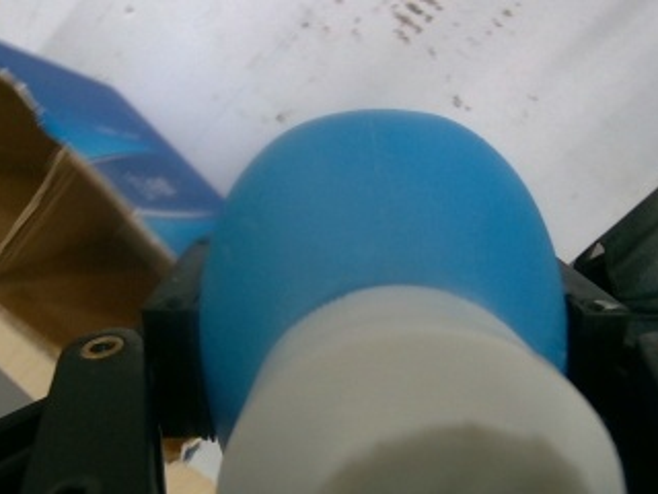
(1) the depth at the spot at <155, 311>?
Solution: Roughly 3.4 inches
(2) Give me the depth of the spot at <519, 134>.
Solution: Roughly 14.3 inches
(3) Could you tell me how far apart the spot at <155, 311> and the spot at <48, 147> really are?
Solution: Roughly 14.7 inches
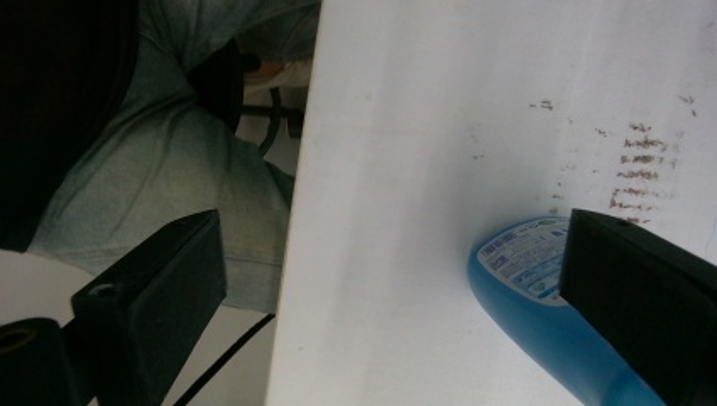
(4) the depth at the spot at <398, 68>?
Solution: Roughly 10.0 inches
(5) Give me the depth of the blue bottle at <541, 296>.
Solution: Roughly 6.8 inches
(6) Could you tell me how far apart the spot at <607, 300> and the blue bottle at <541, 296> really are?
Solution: Roughly 3.9 inches
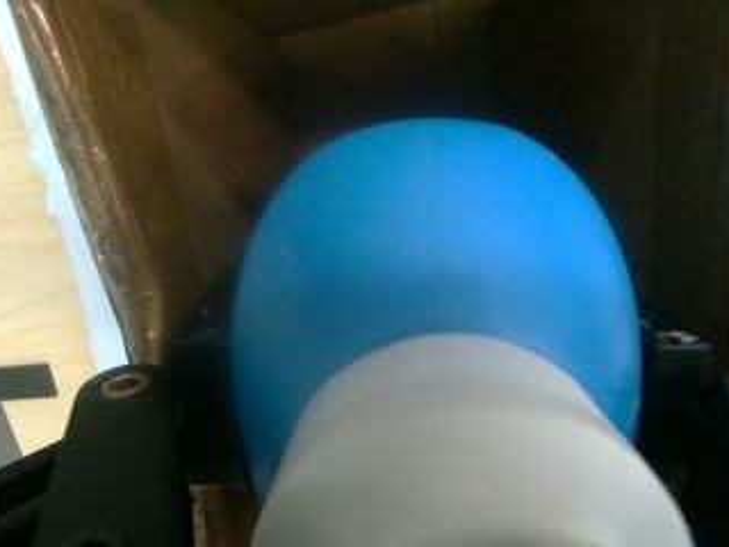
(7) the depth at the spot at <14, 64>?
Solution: Roughly 9.2 inches
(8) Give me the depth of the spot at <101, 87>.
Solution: Roughly 2.9 inches
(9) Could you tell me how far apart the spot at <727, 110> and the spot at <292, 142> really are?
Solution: Roughly 6.6 inches
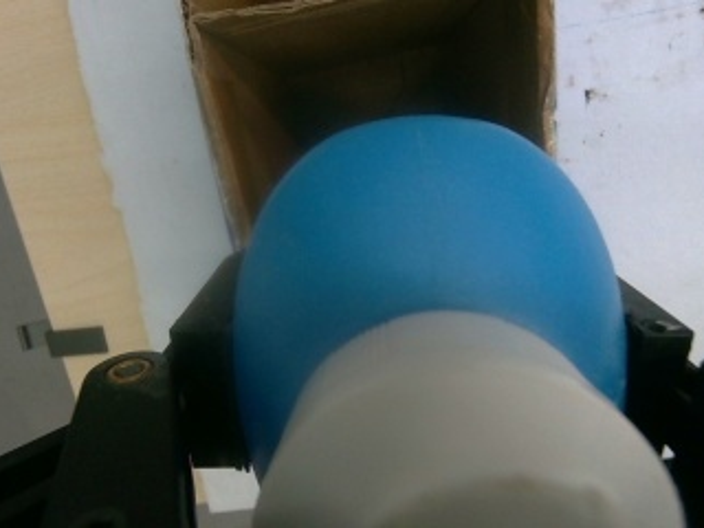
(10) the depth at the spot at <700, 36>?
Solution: Roughly 10.8 inches
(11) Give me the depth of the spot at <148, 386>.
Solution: Roughly 3.1 inches
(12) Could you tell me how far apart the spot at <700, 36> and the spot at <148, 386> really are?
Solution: Roughly 13.6 inches
